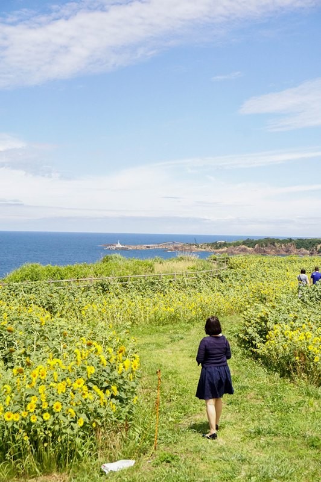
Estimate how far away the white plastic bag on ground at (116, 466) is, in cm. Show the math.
Edge pixels: (101, 469), (135, 462)
Real span ≈ 39.2 cm
Span in pixels = √((135 − 101)² + (469 − 462)²) = 35 px
Focal length ≈ 410 px
Distance = focal length × real span ÷ span in pixels = 410 × 39.2 ÷ 35 = 459.2 cm
